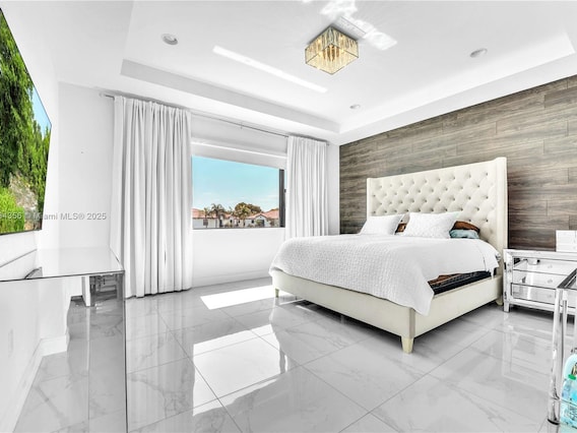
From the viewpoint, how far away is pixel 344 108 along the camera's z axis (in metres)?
4.14

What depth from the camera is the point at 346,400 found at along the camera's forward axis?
1.48m

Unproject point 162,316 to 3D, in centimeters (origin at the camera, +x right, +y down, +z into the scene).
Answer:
(-125, 100, 283)

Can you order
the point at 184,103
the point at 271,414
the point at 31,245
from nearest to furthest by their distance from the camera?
the point at 271,414 → the point at 31,245 → the point at 184,103

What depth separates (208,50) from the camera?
278 centimetres

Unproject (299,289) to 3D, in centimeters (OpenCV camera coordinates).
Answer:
(12, 79, 301)

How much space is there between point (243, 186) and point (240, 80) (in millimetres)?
1768

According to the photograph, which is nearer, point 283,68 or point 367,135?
point 283,68

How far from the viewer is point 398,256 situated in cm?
207

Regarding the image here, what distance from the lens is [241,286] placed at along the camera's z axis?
13.4 feet

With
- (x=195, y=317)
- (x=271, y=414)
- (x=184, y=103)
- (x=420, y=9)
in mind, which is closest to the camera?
(x=271, y=414)

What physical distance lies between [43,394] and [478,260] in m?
3.28

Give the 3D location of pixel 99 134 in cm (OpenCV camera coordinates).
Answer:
(-223, -97, 339)

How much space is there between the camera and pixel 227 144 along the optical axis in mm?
4262

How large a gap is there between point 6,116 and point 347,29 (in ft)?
7.91

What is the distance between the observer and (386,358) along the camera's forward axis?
1908mm

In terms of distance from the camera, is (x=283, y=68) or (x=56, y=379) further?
(x=283, y=68)

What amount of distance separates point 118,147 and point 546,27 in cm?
444

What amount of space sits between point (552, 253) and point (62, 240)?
499 cm

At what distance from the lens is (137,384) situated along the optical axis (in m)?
1.68

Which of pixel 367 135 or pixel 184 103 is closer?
pixel 184 103

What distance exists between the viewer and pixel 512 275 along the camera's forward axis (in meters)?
2.78

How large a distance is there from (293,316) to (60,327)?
77.1 inches
